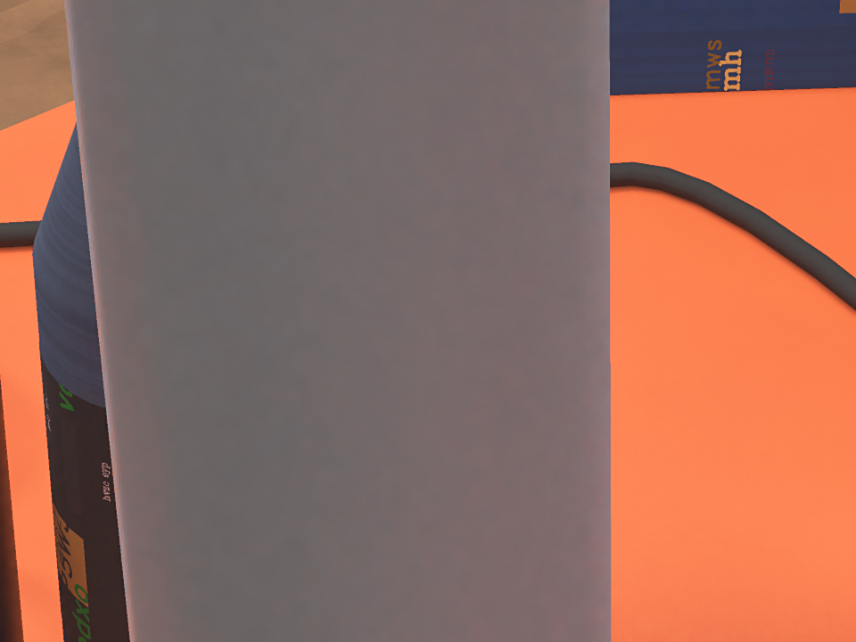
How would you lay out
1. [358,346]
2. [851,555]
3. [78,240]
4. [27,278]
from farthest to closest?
[27,278]
[851,555]
[78,240]
[358,346]

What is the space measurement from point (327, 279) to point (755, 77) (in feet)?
2.243

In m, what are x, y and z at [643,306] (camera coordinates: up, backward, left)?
(0.004, -1.037, -0.058)

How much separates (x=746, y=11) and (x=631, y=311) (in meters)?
0.120

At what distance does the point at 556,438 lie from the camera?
1.579 feet

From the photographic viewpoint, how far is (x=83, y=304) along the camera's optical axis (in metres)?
0.796

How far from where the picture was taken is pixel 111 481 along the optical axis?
2.685 ft

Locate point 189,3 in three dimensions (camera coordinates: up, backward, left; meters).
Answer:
(0.036, -0.432, 0.027)

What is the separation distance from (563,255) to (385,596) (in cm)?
5.0

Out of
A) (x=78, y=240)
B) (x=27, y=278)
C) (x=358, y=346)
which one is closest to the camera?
(x=358, y=346)

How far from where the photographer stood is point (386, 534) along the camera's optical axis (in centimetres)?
47.4

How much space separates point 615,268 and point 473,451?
583mm

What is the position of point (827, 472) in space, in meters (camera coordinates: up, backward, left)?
(-0.038, -0.977, -0.101)

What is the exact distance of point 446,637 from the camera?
19.18 inches

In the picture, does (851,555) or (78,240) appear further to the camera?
(851,555)

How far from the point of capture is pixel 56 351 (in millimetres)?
811

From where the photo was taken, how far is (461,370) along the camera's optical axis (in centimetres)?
46.3

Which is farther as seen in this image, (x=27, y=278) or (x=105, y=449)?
(x=27, y=278)

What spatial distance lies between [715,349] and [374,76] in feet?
1.948

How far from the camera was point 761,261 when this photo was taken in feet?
3.458

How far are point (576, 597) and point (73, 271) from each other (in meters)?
0.313

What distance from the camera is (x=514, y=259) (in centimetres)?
45.8
